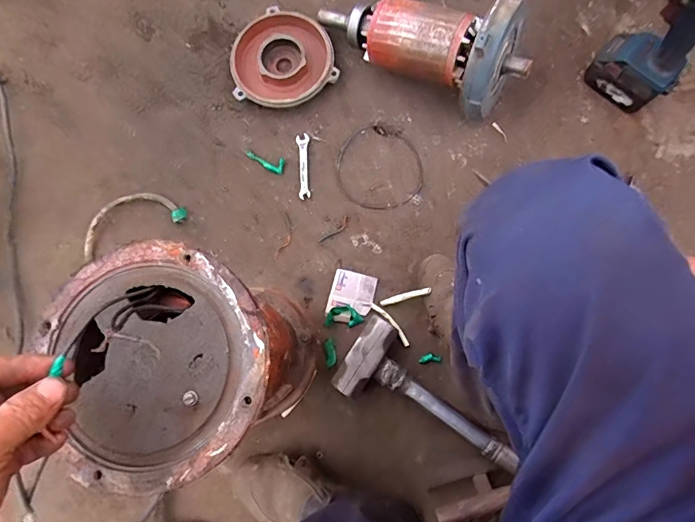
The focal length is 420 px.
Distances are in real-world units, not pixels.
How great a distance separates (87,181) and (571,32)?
90.4cm

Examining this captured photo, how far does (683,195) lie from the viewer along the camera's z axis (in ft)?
2.253

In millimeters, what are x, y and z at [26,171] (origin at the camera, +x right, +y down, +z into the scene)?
(-558, -156, 731)

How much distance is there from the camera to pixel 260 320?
32.6 cm

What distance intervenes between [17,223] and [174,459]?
0.629 metres

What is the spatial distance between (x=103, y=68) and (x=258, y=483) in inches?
30.02

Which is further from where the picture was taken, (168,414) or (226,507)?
(226,507)

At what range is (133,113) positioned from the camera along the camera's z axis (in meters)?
0.753

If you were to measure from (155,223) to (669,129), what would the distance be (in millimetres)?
878

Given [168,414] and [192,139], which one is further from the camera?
[192,139]

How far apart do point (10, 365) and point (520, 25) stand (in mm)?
729

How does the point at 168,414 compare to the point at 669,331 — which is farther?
the point at 168,414

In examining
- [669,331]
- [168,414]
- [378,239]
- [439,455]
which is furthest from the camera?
[378,239]

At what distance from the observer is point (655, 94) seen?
2.185ft

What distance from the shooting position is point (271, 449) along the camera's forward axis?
2.162 feet

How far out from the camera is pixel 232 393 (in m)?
0.318

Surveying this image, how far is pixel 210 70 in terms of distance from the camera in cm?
77.5

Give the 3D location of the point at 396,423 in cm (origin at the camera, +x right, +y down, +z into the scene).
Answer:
(7.5, 24.9, 64.6)

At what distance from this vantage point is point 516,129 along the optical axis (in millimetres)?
725

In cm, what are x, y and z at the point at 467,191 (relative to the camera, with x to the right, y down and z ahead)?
(20.5, -11.9, 71.8)

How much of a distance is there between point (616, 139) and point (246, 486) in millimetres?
827

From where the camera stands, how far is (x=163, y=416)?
0.315 meters

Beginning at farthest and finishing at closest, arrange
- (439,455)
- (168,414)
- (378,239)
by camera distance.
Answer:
1. (378,239)
2. (439,455)
3. (168,414)
